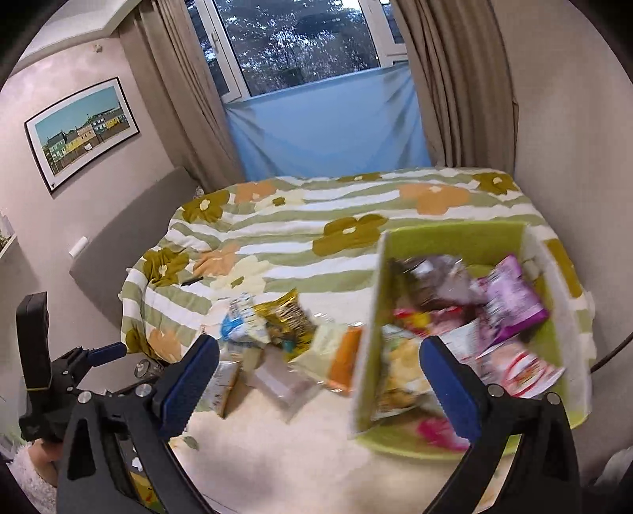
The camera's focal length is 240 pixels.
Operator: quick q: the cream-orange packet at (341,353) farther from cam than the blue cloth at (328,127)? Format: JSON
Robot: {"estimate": false}
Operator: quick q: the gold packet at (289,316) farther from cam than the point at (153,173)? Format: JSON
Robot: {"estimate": false}
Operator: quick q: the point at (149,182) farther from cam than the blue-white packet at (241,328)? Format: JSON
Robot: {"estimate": true}
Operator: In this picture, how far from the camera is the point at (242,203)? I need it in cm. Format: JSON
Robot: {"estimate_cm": 128.5}
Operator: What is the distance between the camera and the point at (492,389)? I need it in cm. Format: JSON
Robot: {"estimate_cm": 6.2}
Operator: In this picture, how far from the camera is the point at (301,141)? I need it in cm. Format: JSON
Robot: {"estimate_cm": 143.8}
